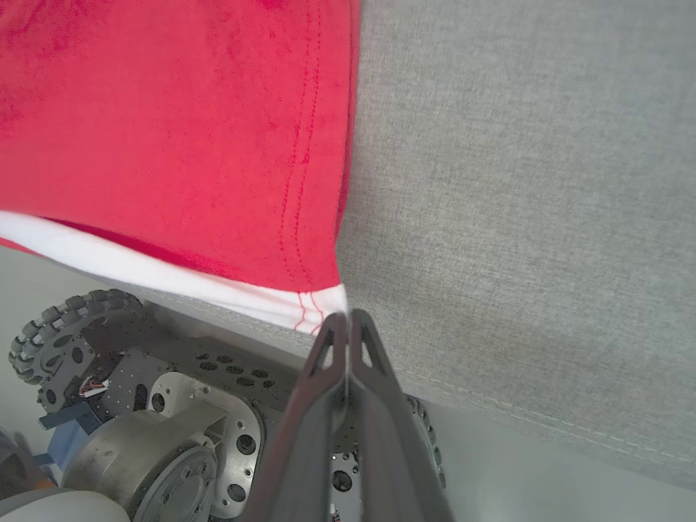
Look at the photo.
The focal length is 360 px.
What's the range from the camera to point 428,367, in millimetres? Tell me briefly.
In camera coordinates, point 428,367 has a depth of 134 mm.

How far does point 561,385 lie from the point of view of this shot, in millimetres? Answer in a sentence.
From the viewpoint of this photo, point 561,385 is 121 mm away.

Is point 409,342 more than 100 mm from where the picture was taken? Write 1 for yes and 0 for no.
1

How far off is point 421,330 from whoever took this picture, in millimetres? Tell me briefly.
The distance from the camera to point 421,330 is 133 mm.

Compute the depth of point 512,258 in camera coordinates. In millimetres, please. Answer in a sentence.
From the viewpoint of this photo, point 512,258 is 120 mm away.

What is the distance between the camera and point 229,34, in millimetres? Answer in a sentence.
In this image, the depth of point 229,34 is roughly 143 mm.

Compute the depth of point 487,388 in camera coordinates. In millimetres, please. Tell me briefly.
The depth at point 487,388 is 129 mm.

